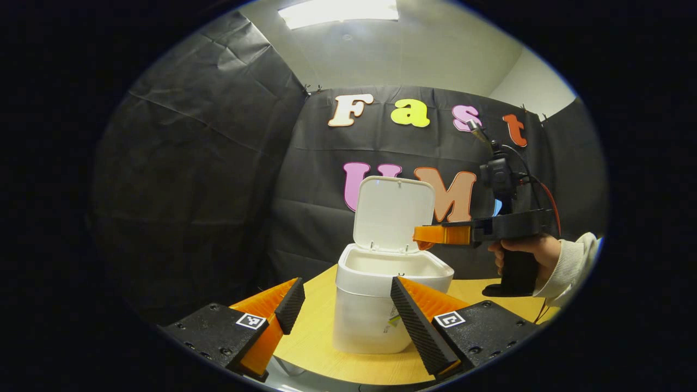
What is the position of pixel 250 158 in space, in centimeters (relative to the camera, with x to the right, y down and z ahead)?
(-43.9, -20.4, 67.1)

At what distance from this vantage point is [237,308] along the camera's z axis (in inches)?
2.75

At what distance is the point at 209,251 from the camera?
18.91 inches

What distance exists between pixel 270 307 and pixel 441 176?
0.87m

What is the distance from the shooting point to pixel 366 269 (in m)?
0.38

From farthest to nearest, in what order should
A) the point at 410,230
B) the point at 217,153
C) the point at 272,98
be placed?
1. the point at 272,98
2. the point at 217,153
3. the point at 410,230

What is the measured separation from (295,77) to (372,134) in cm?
66.6

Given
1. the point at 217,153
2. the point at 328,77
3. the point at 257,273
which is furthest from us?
the point at 328,77

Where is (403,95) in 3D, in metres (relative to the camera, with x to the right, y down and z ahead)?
(0.342, -0.720, 0.853)

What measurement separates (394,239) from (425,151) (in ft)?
2.04

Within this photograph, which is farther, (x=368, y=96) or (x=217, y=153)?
(x=368, y=96)

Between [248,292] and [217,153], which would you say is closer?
[217,153]

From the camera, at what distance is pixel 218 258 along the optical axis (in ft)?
1.72

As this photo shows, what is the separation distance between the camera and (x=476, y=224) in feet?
0.56

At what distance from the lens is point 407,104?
838mm

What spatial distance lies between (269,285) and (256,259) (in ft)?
0.95

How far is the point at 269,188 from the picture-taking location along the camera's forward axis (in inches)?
34.28

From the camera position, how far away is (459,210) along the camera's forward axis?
2.356ft

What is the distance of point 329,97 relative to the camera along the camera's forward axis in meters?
1.00

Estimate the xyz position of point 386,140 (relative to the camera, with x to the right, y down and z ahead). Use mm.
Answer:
(207, -346, 857)

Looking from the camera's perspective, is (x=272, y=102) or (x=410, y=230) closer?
(x=410, y=230)

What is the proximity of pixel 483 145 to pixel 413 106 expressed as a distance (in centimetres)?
47.7

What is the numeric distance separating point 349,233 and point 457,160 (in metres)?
0.70
